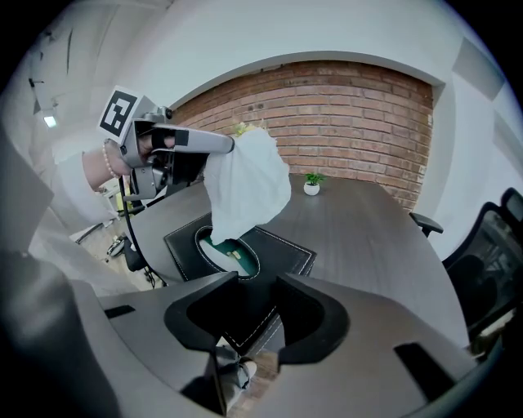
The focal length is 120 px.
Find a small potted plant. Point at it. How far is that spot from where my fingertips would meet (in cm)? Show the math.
Where the fingertips would meet: pixel (253, 269), depth ≈ 10.7 cm
Small potted plant: pixel (311, 188), depth ≈ 45.8 cm
Ahead = object depth - fingertip depth = 45.8 - 10.7 = 35.1 cm
Right of the fingertips ≈ 20.8 cm
Down from the fingertips ≈ -14.7 cm
Total distance = √(ahead² + right² + down²) = √(35.1² + 20.8² + (-14.7)²) = 43.4 cm
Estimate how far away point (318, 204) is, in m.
0.42
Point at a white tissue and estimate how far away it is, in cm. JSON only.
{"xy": [248, 184], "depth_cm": 16.1}
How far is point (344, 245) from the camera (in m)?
0.26
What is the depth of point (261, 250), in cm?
13.8
